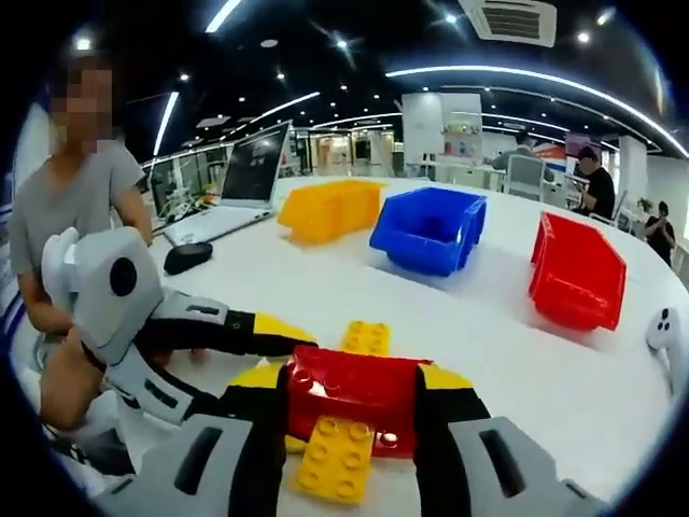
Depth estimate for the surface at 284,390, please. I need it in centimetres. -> 8.7 cm
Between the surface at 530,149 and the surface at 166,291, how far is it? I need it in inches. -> 112.4 in
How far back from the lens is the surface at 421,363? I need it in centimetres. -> 10.4 cm
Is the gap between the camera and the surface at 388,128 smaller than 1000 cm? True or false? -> True
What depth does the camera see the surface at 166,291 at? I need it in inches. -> 5.4 in
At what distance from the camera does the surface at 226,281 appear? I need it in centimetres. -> 27.0 cm
